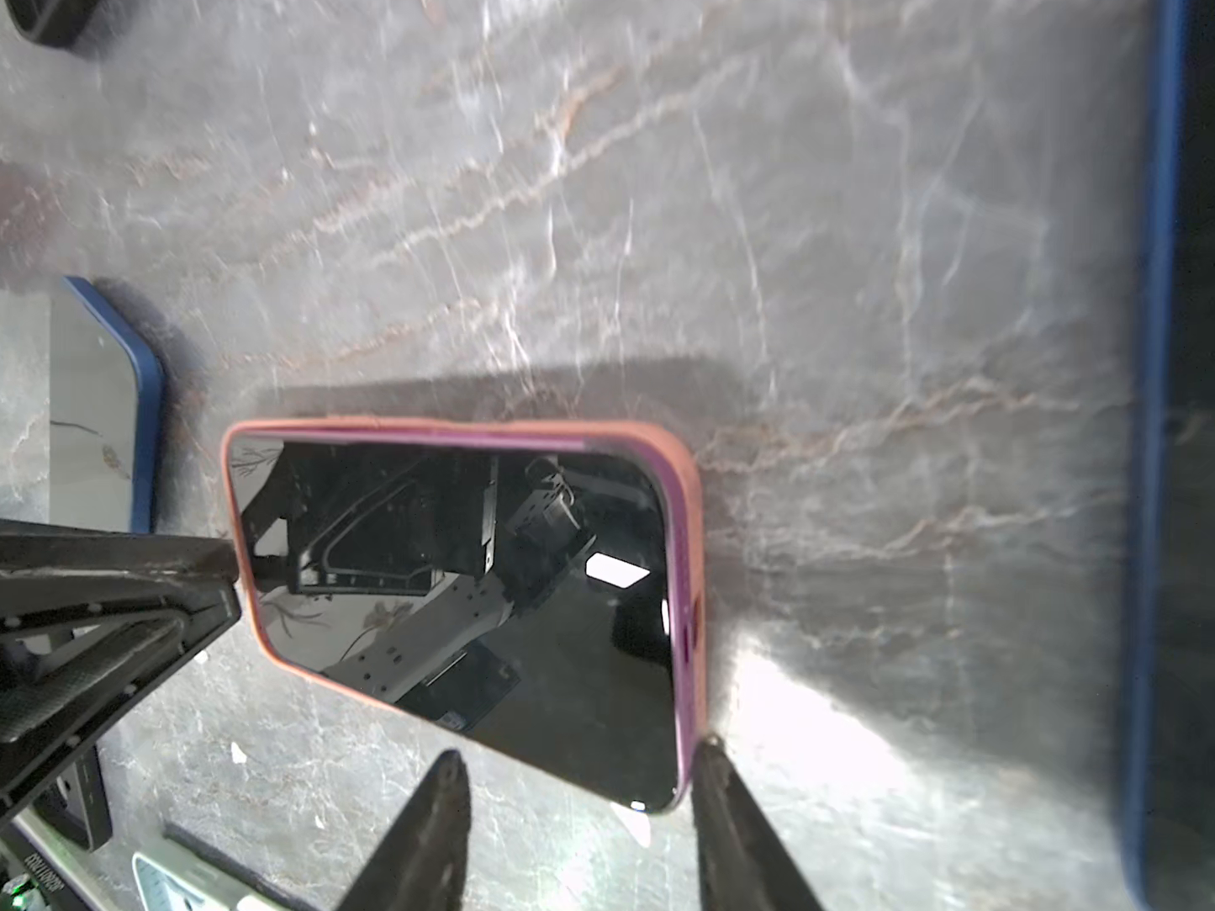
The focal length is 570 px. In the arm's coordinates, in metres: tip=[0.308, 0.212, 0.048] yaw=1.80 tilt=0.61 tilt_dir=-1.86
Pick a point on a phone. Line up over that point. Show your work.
Phone: pixel (473, 578)
Where the gripper would land: (624, 717)
Error right in the image ≈ -0.037 m
Error up in the image ≈ 0.019 m
Image right, in the arm's axes = (cos(yaw), sin(yaw)) = (cos(1.80), sin(1.80)) = (-0.227, 0.974)
Image up, in the arm's axes = (-sin(yaw), cos(yaw)) = (-0.974, -0.227)
Move = error right × image right + error up × image up = -0.037 × (-0.227, 0.974) + 0.019 × (-0.974, -0.227) = (-0.010, -0.040) m
Goal = tip + move = (0.308, 0.212) + (-0.010, -0.040) = (0.298, 0.172) m
Distance to move = √((-0.010)² + (-0.040)²) = 0.041 m
Lined up before the move (within 0.02 m)? 0.041 ≥ 0.02, so no
